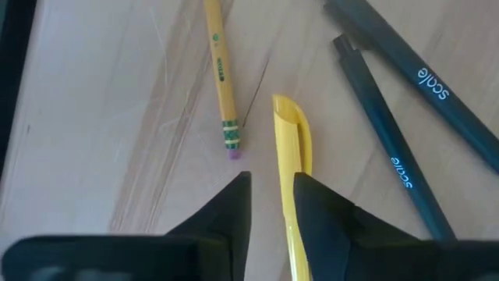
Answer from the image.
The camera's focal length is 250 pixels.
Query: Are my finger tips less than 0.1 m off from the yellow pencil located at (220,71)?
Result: yep
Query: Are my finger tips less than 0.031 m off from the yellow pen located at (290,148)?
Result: yep
